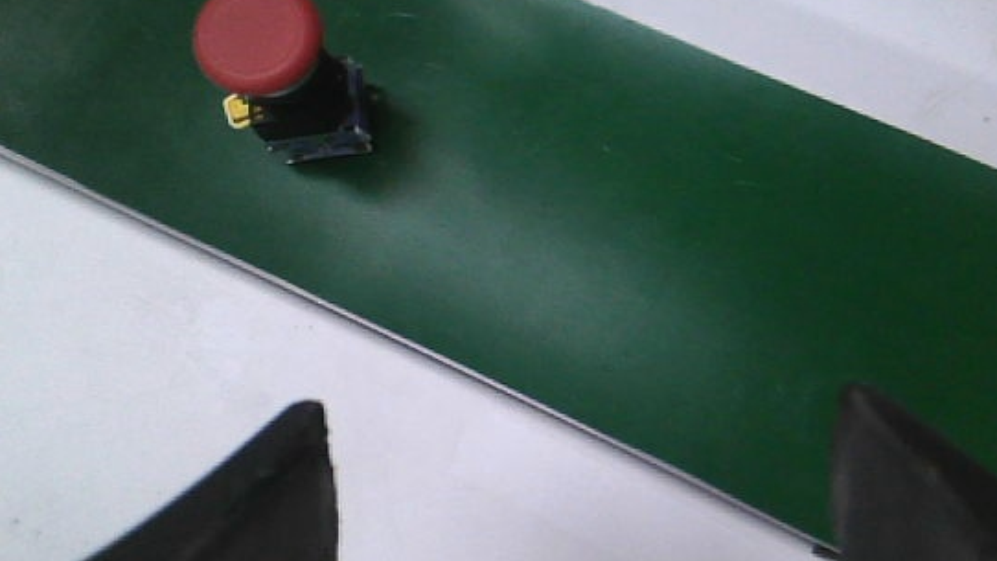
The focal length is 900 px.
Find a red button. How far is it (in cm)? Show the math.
Pixel: (258, 30)
Edge pixels: (194, 35), (322, 35)
Size in pixels = 322 - 194 = 128 px
True size: about 3.8 cm
Distance = focal length * true size / size in pixels = 900 * 3.8 / 128 = 26.7 cm
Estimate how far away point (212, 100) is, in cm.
34.2
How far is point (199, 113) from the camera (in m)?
0.340
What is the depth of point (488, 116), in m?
0.339
